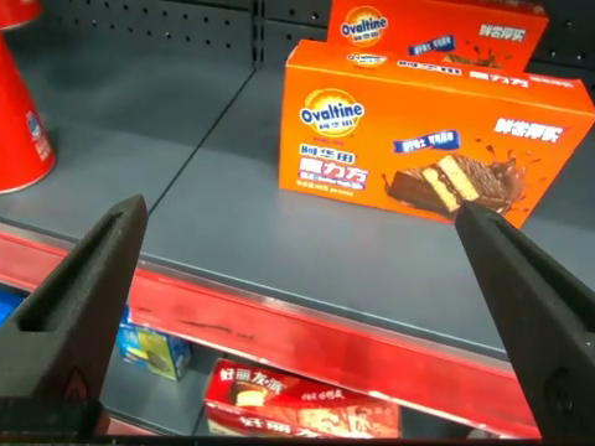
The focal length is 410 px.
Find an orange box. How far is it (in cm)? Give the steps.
Pixel: (425, 130)
Edge pixels: (283, 117), (567, 159)
Apparent span = √((567 − 283)² + (159 − 117)²) = 287 px
True span ≈ 17.3 cm
Depth = focal length × true span / apparent span = 410 × 17.3 / 287 = 24.7 cm
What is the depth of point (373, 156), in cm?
27.0
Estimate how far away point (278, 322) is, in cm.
24.6
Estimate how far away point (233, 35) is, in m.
0.441
